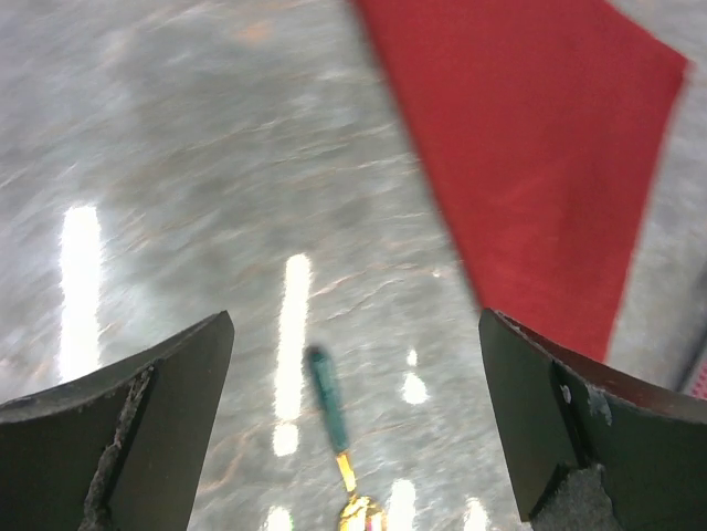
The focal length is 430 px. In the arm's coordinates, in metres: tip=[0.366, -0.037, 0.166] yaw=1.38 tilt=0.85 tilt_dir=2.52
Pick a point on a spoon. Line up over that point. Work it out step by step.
Spoon: at (361, 514)
Going straight down, the gripper lands at: (257, 268)
Error right in the image ≈ 0.081 m
Error up in the image ≈ -0.215 m
Image right, in the arm's axes = (cos(yaw), sin(yaw)) = (cos(1.38), sin(1.38)) = (0.190, 0.982)
Image up, in the arm's axes = (-sin(yaw), cos(yaw)) = (-0.982, 0.190)
Move = error right × image right + error up × image up = 0.081 × (0.190, 0.982) + (-0.215) × (-0.982, 0.190) = (0.227, 0.039) m
New position = tip + move = (0.366, -0.037) + (0.227, 0.039) = (0.593, 0.002) m
Length of the move = √(0.227² + 0.039²) = 0.230 m
Lined up before moving (within 0.02 m)? 0.230 ≥ 0.02, so no
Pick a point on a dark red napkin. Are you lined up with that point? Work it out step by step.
Dark red napkin: at (536, 104)
Going straight down, the gripper lands at: (257, 268)
Error right in the image ≈ 0.243 m
Error up in the image ≈ 0.127 m
Image right, in the arm's axes = (cos(yaw), sin(yaw)) = (cos(1.38), sin(1.38)) = (0.190, 0.982)
Image up, in the arm's axes = (-sin(yaw), cos(yaw)) = (-0.982, 0.190)
Move = error right × image right + error up × image up = 0.243 × (0.190, 0.982) + 0.127 × (-0.982, 0.190) = (-0.079, 0.263) m
New position = tip + move = (0.366, -0.037) + (-0.079, 0.263) = (0.287, 0.226) m
Length of the move = √((-0.079)² + 0.263²) = 0.275 m
Lined up (within 0.02 m)? 0.275 ≥ 0.02, so no
